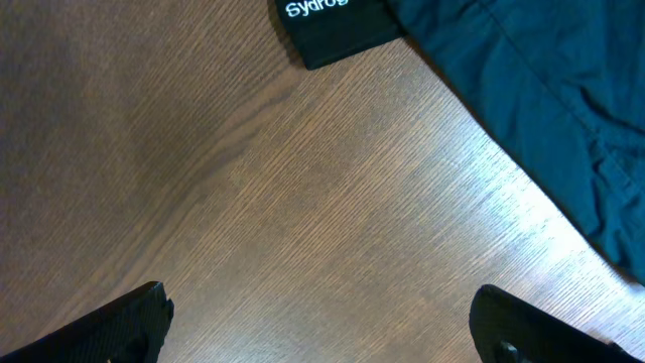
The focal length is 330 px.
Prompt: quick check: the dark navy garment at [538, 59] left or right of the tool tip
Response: right

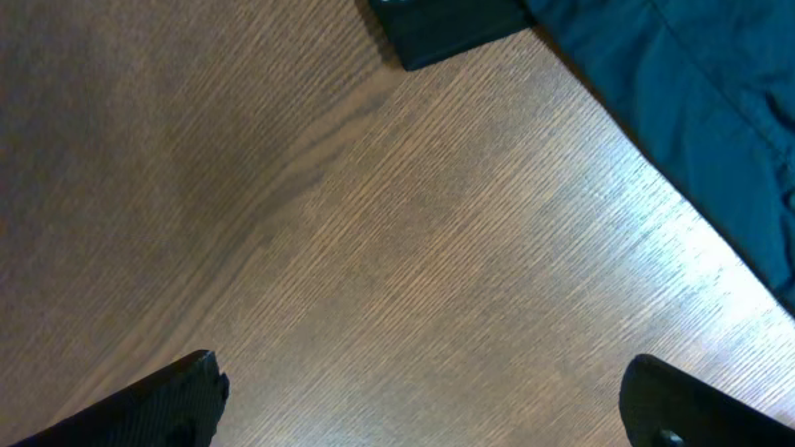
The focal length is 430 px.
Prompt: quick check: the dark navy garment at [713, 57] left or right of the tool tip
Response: right

